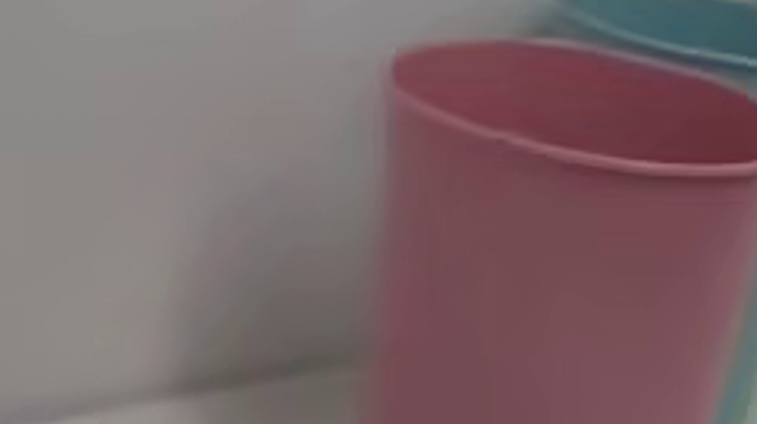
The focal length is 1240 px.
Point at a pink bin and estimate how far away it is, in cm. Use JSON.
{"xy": [563, 287], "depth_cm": 43.0}
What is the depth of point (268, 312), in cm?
68.1
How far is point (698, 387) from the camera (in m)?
0.477
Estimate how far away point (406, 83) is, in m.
0.495
